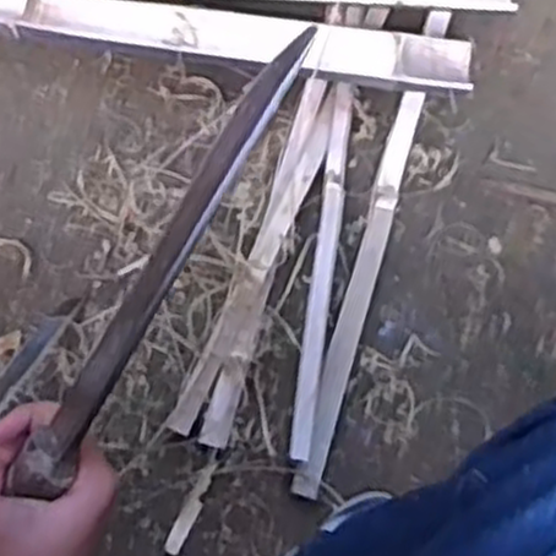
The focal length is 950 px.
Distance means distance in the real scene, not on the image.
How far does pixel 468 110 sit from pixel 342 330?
33.1 cm

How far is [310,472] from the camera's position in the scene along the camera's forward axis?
1077 mm

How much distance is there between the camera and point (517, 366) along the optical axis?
1.141 metres

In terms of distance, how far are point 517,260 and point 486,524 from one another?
0.701m

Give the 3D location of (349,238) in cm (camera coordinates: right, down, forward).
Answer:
(8.6, -4.9, 114.1)

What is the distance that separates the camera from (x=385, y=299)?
1136mm

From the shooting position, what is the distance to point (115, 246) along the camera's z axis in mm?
1143

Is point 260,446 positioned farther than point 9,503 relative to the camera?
Yes

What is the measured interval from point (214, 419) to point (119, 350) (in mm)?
622

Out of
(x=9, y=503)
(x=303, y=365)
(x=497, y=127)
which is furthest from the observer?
(x=497, y=127)

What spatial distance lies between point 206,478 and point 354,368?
8.24 inches

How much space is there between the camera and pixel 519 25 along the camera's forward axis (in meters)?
1.239

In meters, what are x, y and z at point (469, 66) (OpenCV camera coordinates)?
(0.238, -0.263, 1.170)

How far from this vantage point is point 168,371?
1.097m

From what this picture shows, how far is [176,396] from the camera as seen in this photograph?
3.562 ft

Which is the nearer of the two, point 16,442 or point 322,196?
point 16,442

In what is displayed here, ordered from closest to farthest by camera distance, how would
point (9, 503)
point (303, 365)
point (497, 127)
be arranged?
point (9, 503), point (303, 365), point (497, 127)

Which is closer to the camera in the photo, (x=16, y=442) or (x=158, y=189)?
(x=16, y=442)

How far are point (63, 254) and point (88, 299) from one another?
0.218 feet

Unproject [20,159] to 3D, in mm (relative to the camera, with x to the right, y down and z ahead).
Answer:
(-325, -149, 1181)

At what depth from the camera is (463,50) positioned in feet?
3.811

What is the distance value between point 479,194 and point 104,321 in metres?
0.483

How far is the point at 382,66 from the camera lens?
1134mm
